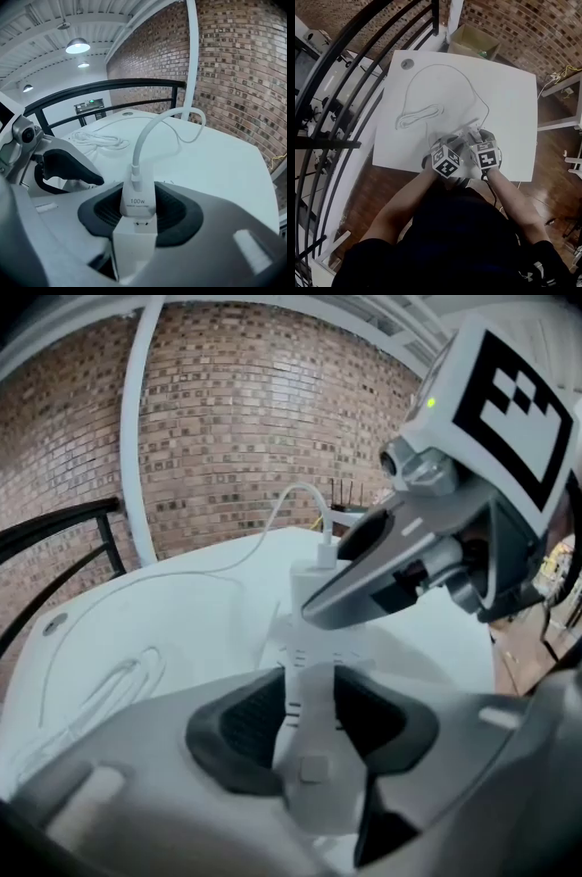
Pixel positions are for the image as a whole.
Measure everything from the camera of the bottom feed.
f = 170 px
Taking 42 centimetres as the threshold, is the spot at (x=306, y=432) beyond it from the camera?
Yes
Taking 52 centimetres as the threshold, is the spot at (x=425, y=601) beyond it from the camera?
No
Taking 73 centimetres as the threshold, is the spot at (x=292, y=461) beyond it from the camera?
Yes
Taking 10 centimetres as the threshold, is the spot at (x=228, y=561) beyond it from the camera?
Yes
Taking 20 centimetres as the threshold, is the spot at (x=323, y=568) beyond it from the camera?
No
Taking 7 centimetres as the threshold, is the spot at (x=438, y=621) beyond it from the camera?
Yes
